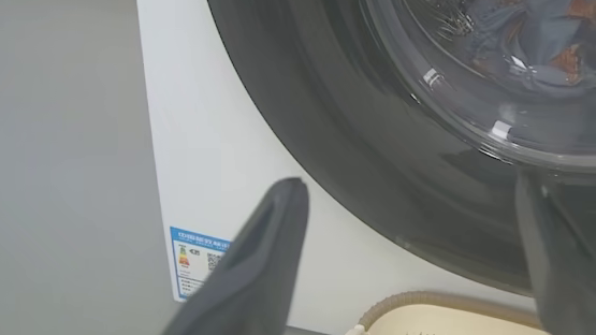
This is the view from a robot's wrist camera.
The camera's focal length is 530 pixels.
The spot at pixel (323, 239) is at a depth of 19.5 inches.
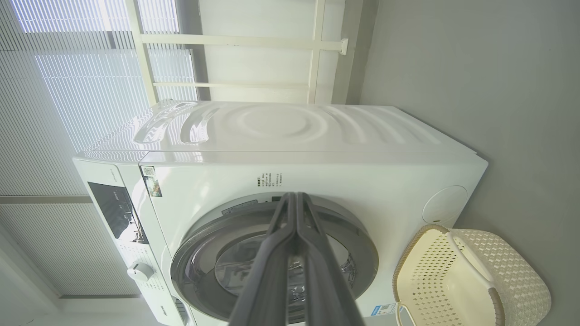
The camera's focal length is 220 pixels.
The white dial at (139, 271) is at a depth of 20.4 inches.
